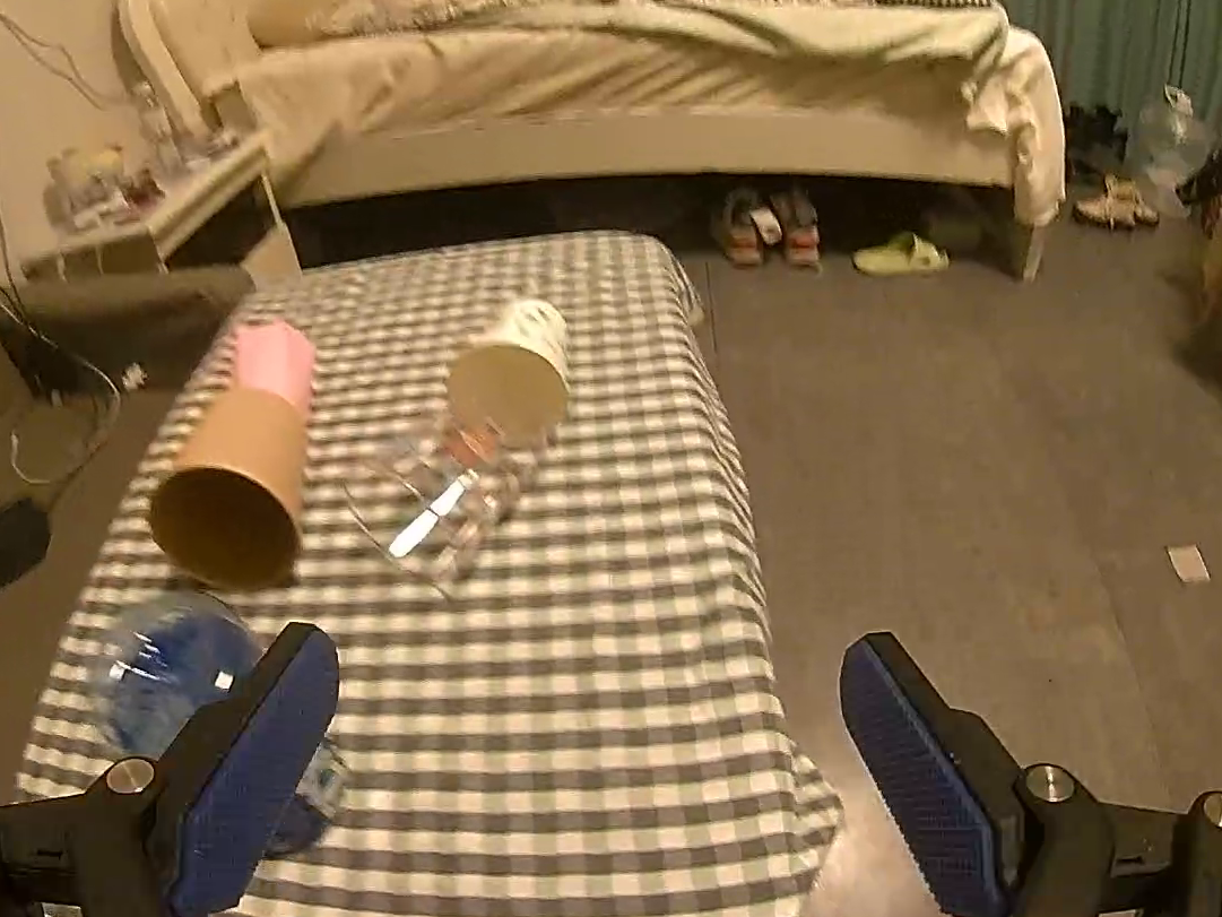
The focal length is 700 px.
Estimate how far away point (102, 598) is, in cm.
34.7
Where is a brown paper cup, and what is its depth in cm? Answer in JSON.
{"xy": [225, 518], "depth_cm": 36.8}
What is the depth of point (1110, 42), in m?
2.126
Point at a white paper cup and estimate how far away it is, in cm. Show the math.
Location: (508, 380)
Opposite edges: (461, 349), (568, 384)
Size in the image = √((568 - 461)² + (384 - 349)²) = 113 px
Actual size ≈ 6.3 cm
Depth = focal length × actual size / size in the image = 700 × 6.3 / 113 = 39.0 cm
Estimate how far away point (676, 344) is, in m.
0.483
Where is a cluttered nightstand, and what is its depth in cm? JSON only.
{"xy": [231, 232], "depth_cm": 131.1}
